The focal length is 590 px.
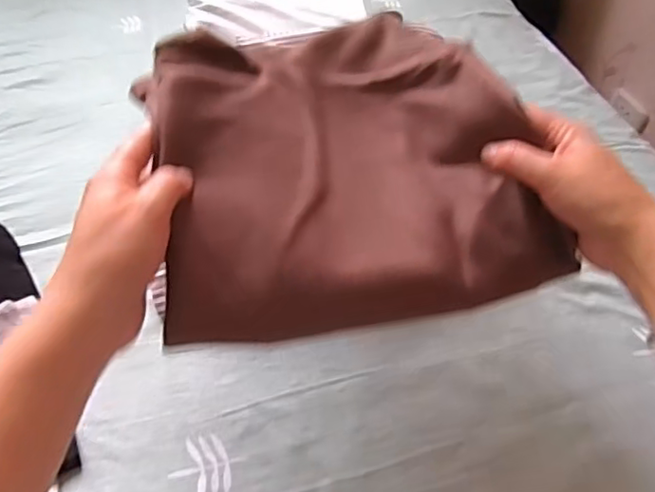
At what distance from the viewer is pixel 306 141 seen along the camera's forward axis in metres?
0.404

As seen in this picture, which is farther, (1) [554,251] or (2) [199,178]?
(1) [554,251]

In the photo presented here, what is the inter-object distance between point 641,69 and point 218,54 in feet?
2.900

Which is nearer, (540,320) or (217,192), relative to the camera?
(217,192)

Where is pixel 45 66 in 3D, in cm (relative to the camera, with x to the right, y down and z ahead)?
(-35.6, -22.8, 72.8)

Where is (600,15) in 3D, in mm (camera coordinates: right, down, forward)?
(503, -426, 1066)

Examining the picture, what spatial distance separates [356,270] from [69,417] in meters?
0.174

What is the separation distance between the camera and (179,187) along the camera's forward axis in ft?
1.115

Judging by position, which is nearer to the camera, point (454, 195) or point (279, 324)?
point (279, 324)

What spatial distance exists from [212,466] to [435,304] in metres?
0.197

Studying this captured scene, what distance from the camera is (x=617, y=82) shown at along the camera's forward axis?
1057mm

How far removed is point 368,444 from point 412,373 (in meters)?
0.068

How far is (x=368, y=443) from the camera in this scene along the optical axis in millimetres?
449

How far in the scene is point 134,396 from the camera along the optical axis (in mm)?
452

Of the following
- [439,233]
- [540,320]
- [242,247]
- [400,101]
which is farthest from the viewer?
[540,320]

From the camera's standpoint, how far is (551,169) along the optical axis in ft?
1.208

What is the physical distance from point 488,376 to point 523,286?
0.389 ft

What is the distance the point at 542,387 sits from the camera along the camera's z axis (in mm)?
483

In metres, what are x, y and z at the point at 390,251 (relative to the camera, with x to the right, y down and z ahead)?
(0.040, 0.002, 0.378)

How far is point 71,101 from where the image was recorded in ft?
2.246

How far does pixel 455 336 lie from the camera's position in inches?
19.95

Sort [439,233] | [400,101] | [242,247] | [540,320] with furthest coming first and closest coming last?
[540,320] > [400,101] > [439,233] > [242,247]

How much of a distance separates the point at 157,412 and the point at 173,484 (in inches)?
2.09
